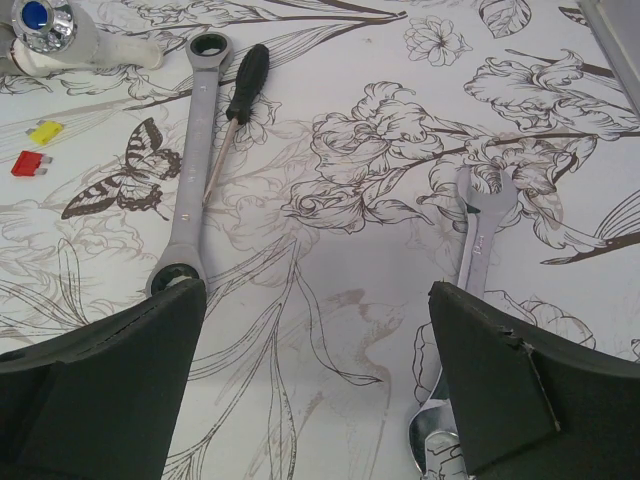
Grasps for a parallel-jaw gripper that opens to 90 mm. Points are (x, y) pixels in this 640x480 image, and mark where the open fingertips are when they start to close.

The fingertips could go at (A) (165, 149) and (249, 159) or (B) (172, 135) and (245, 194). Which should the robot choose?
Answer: A

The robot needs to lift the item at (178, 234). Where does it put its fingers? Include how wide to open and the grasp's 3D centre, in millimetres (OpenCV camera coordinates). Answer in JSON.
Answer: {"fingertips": [[170, 143], [253, 141]], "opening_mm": 56, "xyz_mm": [-76, -68, 266]}

